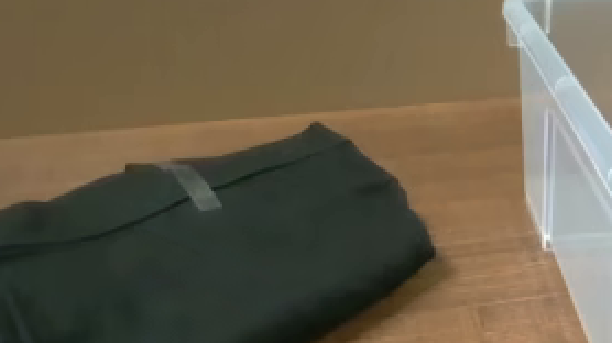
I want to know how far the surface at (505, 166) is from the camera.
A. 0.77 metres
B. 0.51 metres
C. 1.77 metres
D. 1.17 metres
B.
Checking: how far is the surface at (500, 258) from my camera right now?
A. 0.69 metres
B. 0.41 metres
B.
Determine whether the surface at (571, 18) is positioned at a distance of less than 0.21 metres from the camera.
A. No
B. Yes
A.
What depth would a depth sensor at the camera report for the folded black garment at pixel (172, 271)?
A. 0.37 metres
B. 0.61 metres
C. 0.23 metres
A.
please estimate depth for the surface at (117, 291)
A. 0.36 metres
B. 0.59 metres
A.
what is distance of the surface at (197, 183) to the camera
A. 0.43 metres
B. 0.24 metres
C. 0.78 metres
A.
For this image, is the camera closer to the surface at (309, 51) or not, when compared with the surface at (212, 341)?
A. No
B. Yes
A.
